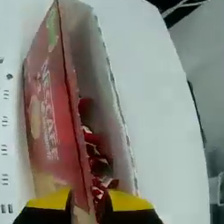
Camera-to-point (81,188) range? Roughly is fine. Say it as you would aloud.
twelve centimetres
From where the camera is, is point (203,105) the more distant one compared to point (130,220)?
yes
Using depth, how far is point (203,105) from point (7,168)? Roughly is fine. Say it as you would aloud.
two hundred thirty-six centimetres
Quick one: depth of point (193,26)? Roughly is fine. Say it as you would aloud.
two hundred eleven centimetres
